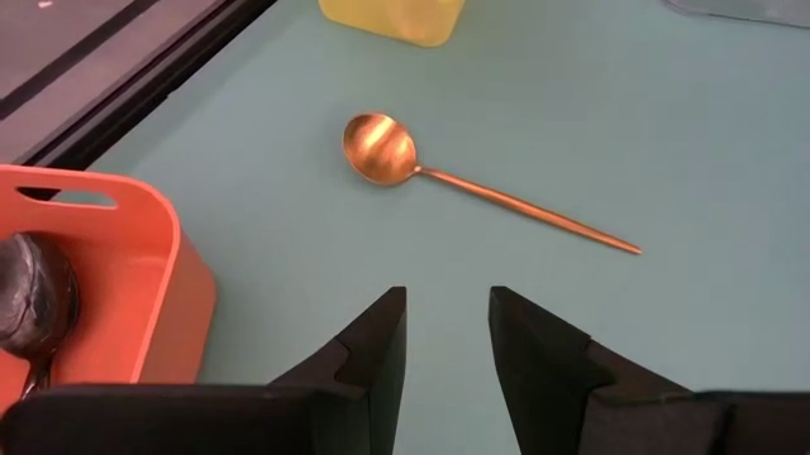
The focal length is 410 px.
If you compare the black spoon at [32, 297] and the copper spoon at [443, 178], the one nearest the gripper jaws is the copper spoon.
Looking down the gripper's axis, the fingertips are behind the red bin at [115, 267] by 12 centimeters.
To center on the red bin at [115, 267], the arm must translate left.
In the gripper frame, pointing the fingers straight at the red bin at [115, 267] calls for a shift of 19 centimeters left and 5 centimeters down.
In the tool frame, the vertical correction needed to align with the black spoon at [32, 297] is 5 centimeters down.
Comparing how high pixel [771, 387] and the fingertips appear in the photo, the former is lower.
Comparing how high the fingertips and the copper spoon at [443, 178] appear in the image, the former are lower.
